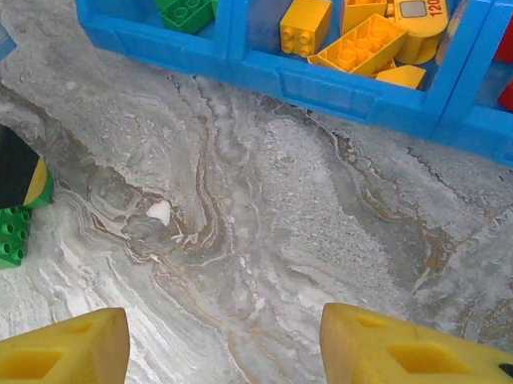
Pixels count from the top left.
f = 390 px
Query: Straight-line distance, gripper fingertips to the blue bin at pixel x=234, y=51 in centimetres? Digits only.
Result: 23.3
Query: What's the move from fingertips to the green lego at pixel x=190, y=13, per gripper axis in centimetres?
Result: left by 3.0; up by 5.7; forward by 34.0
